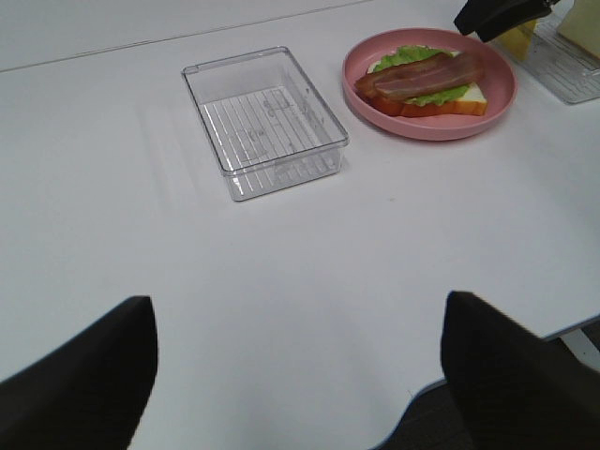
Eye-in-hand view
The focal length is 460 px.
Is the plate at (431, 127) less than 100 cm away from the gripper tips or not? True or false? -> True.
